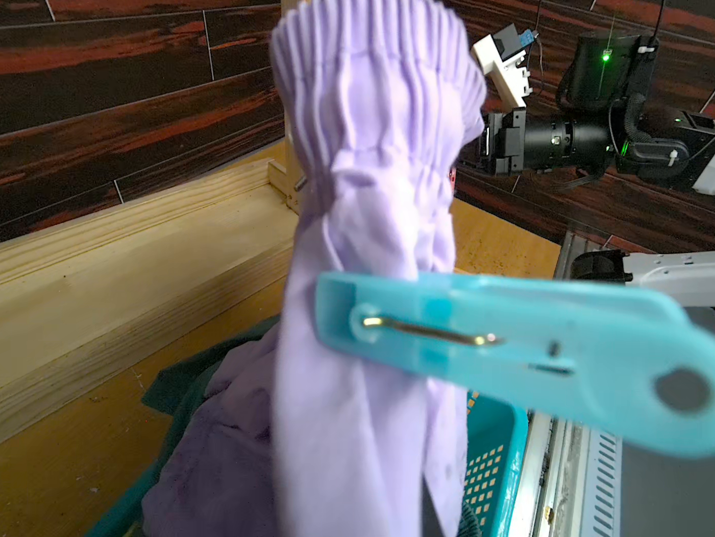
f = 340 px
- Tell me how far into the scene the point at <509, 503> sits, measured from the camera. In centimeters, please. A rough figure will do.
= 29
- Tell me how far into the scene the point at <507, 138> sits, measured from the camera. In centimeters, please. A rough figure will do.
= 34
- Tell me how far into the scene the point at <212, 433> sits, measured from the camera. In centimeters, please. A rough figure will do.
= 15
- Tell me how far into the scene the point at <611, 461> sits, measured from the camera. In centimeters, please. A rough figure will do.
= 40
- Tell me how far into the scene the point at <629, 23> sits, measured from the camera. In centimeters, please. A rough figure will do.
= 51
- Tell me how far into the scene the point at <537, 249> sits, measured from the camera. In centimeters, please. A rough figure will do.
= 69
